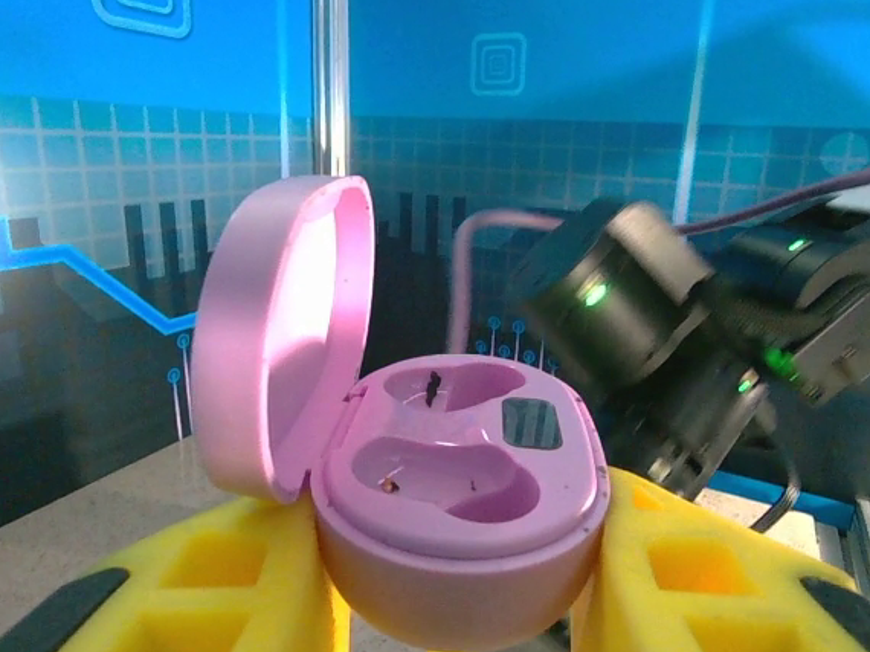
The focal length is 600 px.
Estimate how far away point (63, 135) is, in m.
0.575
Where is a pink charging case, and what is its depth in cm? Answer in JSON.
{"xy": [454, 472], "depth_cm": 7.8}
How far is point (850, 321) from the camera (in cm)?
22.9
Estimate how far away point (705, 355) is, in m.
0.263
